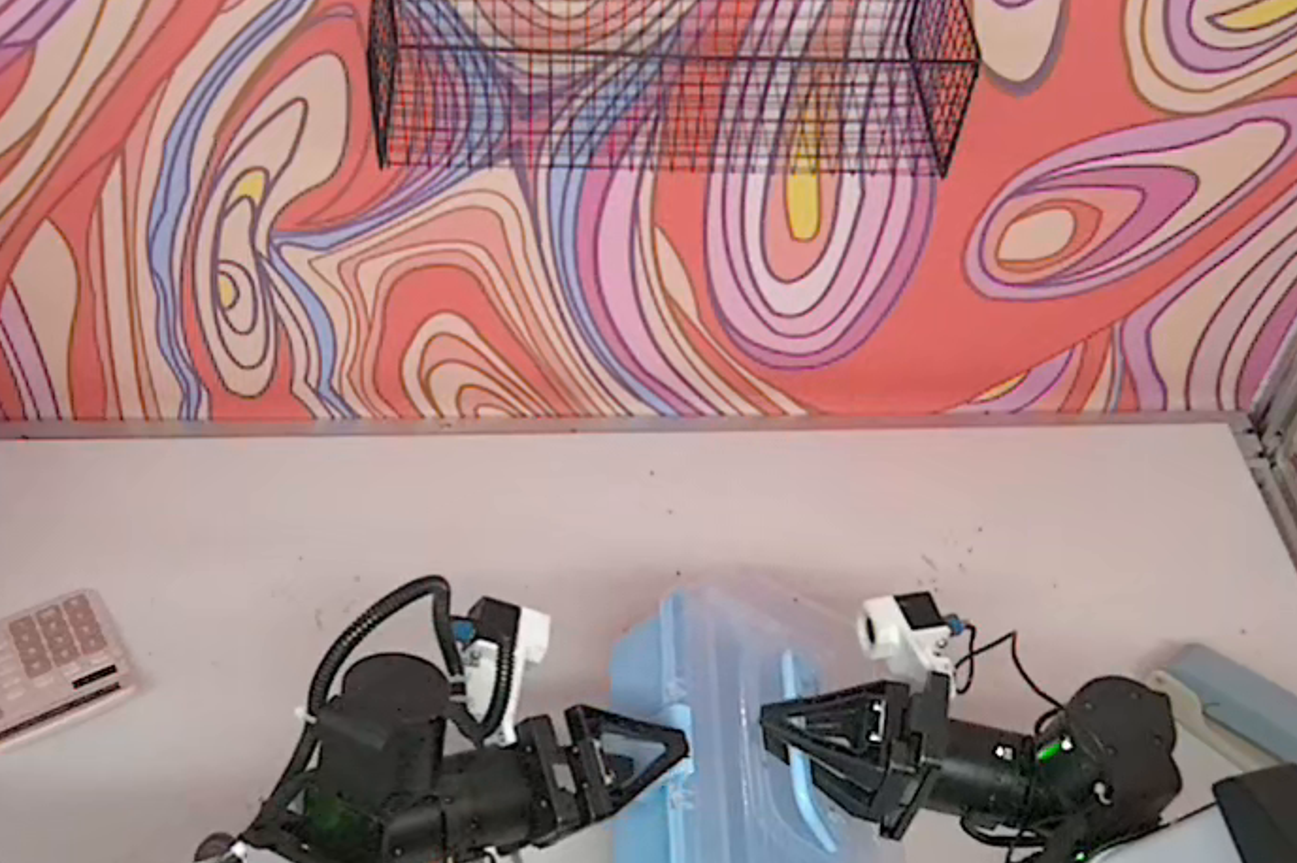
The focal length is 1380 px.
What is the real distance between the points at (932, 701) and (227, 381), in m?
0.725
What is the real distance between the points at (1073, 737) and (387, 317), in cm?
69.7
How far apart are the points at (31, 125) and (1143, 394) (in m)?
0.983
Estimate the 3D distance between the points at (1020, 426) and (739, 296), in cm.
30.3
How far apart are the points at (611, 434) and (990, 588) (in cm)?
36.3
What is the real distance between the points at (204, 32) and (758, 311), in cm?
50.3
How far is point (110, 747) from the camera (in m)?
1.003
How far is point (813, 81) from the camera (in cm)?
104.8
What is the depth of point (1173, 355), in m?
1.246
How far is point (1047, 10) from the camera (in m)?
1.003
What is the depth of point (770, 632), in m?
0.964
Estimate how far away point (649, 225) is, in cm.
113.3
